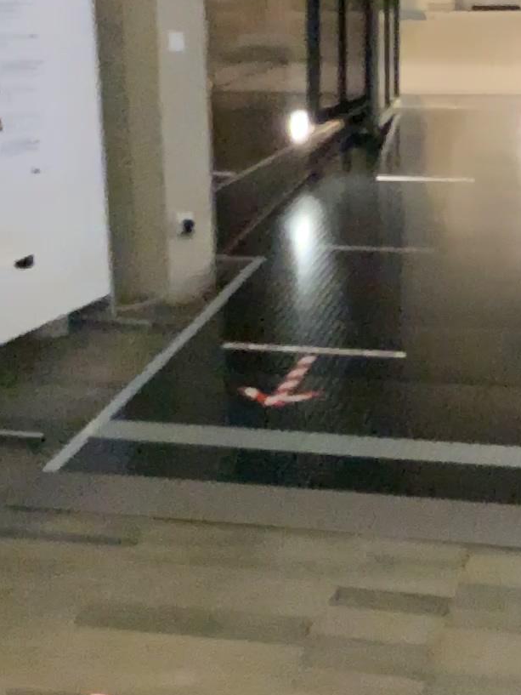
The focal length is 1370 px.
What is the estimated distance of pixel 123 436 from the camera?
4.53 metres

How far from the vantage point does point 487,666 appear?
3.08 meters

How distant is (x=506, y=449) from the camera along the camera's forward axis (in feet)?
14.0

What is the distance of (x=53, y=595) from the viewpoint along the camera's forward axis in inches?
138

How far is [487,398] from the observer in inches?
190

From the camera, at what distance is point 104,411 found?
15.6 ft

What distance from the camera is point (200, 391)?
489cm

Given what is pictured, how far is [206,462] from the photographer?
14.2 feet

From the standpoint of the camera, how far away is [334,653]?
317 centimetres
